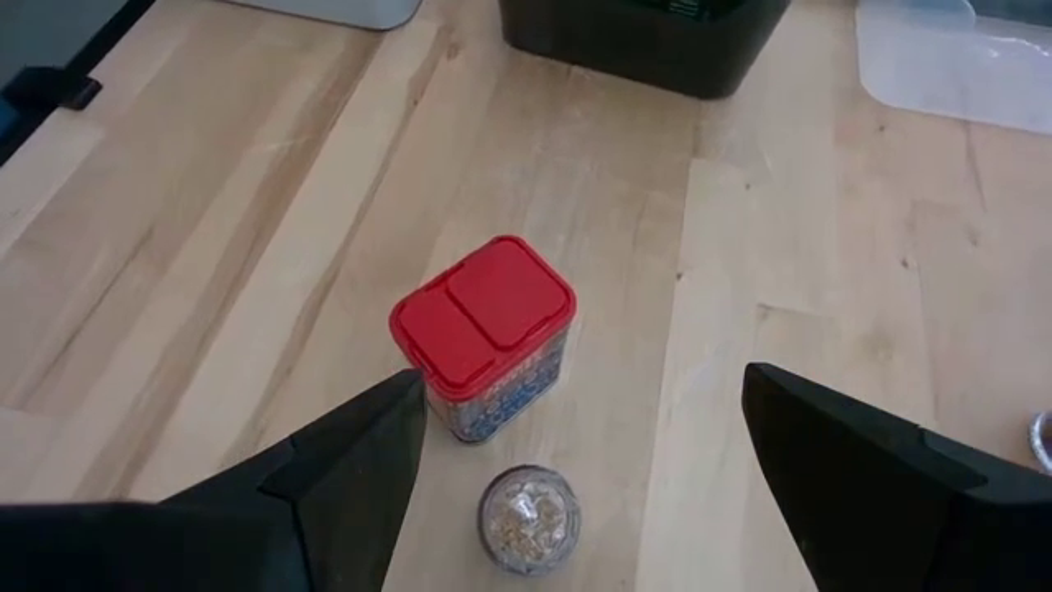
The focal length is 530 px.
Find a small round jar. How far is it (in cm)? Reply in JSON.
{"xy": [530, 518], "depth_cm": 19.1}
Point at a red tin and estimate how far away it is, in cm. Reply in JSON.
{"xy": [485, 336], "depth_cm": 19.8}
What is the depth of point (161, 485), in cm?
24.5
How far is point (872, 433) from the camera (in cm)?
7.5
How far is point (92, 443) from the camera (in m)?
0.25
